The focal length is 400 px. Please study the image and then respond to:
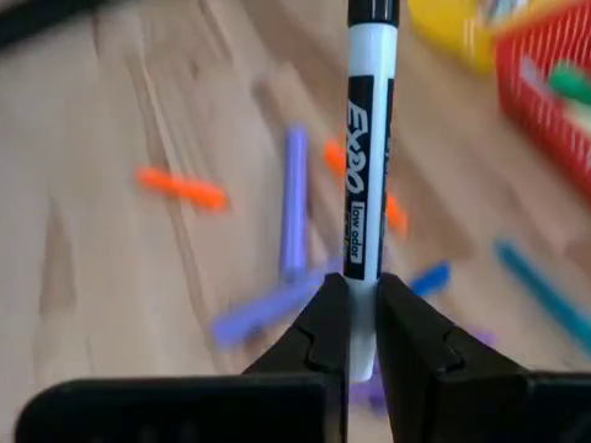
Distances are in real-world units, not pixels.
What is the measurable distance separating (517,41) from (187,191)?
0.260m

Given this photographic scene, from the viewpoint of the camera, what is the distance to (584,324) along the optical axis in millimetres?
205

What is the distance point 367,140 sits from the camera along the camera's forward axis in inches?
3.51

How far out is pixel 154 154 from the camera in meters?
0.356

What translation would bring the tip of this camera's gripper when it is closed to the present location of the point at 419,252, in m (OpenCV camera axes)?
(0.062, 0.002, 0.146)

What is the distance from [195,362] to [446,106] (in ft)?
0.852

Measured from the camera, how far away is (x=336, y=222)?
280 mm

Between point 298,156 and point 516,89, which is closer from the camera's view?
point 516,89

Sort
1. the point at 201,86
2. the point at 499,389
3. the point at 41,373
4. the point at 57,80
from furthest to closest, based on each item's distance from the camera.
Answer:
the point at 57,80, the point at 201,86, the point at 41,373, the point at 499,389

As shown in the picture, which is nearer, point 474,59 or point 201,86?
point 474,59

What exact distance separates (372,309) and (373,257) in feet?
0.041

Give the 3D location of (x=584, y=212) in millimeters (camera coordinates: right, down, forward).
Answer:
(184, -6, 237)

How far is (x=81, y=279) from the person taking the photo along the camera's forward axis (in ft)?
1.033

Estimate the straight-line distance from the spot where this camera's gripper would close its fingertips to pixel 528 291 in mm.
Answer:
169

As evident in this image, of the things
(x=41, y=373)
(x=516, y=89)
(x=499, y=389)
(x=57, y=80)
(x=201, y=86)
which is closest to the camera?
(x=499, y=389)

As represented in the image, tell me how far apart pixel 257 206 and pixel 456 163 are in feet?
0.489

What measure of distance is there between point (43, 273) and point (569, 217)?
0.385 m

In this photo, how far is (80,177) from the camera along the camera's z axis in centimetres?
36.6

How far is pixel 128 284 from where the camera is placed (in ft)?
0.991

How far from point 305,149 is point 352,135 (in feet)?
0.711

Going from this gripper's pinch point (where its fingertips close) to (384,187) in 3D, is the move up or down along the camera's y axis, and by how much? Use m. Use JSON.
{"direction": "up", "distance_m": 0.026}

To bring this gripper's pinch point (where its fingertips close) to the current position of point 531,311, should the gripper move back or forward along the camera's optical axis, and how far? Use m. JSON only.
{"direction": "forward", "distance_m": 0.112}

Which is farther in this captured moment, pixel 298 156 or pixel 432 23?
pixel 432 23

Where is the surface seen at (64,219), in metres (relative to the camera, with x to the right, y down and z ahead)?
(-0.193, -0.002, 0.348)

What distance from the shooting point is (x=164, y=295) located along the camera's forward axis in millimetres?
290

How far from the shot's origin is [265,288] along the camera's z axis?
272mm

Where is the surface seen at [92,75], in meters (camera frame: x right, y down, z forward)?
(-0.212, -0.154, 0.431)
